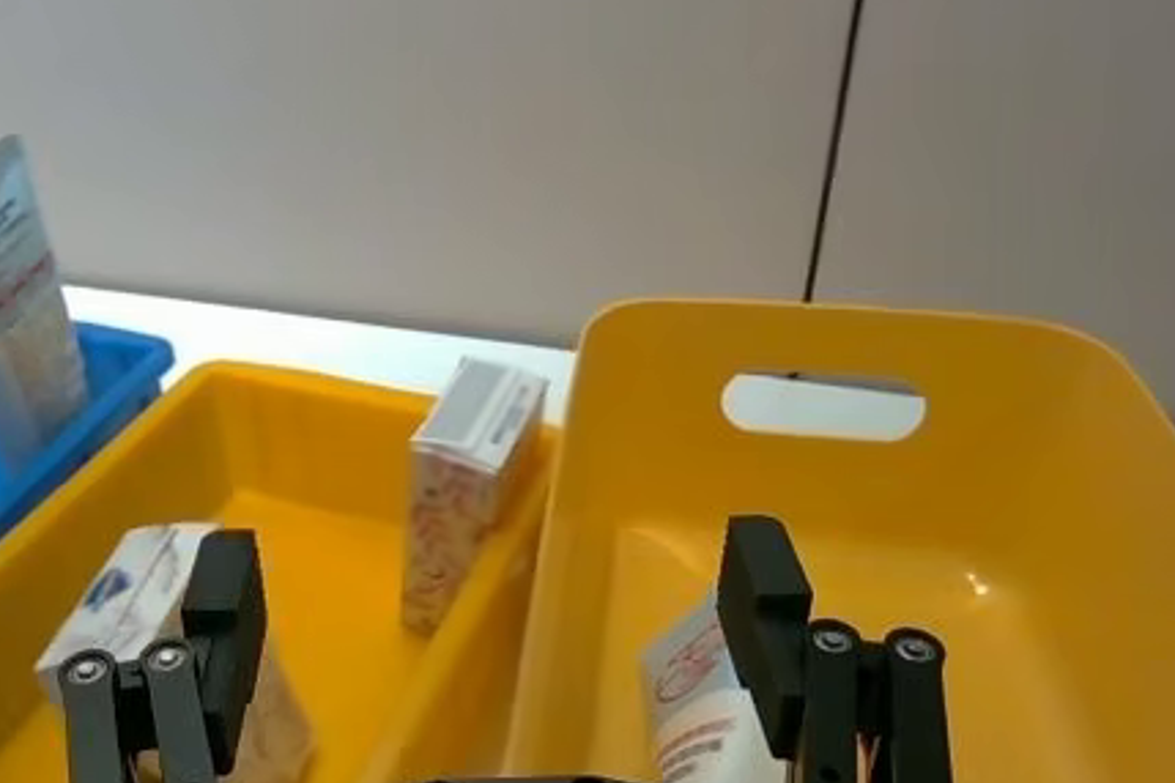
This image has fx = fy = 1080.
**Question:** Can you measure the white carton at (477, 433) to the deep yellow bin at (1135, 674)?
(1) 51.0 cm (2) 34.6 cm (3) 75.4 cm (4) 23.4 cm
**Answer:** (4)

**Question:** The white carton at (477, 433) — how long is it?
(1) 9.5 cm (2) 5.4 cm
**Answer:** (1)

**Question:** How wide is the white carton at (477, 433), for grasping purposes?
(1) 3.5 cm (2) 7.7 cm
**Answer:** (1)

